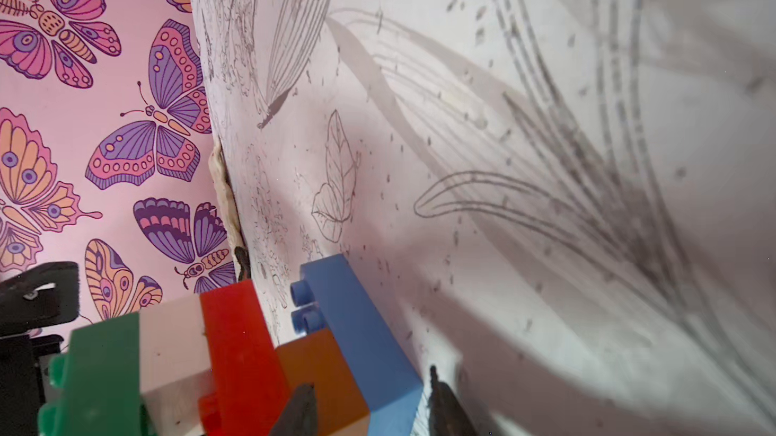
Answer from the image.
How far forward along the gripper's axis does the orange brick at pixel x=312, y=363 sit relative to the gripper's fingertips? -> about 0.017 m
Need to know: does aligning with the orange brick at pixel x=312, y=363 require a leftward move of the jaws? True or false? -> true
distance from fingertips to the blue brick at pixel x=384, y=372? -> about 0.018 m
